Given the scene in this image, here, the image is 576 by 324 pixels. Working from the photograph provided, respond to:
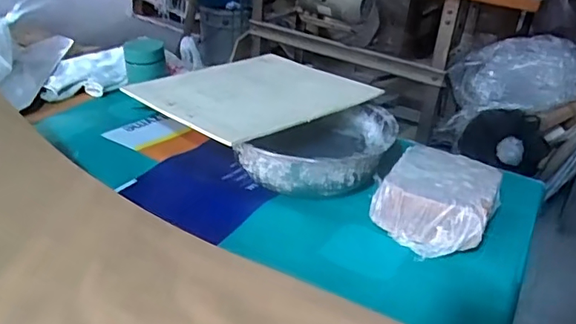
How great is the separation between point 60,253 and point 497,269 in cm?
43.4

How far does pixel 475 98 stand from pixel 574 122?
0.390 m

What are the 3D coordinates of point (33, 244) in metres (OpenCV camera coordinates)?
(-0.235, 0.076, 0.476)

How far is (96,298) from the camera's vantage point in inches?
17.25

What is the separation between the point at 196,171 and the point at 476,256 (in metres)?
0.349

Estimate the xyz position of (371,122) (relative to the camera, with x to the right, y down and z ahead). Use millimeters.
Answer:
(114, -54, 707)

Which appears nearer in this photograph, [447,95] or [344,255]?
[344,255]

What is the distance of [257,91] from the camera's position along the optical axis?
2.333ft

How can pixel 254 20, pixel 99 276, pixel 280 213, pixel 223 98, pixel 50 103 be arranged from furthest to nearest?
pixel 254 20 > pixel 50 103 > pixel 223 98 > pixel 280 213 > pixel 99 276

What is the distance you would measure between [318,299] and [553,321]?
53.11 inches

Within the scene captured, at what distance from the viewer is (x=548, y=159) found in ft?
5.792

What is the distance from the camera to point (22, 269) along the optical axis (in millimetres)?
452

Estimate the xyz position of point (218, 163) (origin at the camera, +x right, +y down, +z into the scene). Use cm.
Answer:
(-9.2, 0.2, 68.9)

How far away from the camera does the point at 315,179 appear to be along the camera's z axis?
59.1 centimetres

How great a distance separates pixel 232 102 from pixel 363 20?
1.435 meters

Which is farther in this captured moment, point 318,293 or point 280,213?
point 280,213

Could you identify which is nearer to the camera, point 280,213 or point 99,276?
point 99,276

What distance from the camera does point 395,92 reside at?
2.365 m

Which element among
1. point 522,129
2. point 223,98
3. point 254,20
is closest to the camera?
point 223,98

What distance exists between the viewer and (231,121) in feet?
2.009

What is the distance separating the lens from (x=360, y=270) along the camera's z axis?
51.8cm

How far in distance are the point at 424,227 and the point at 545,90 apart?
1.670 m

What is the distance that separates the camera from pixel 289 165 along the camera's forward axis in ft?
1.905
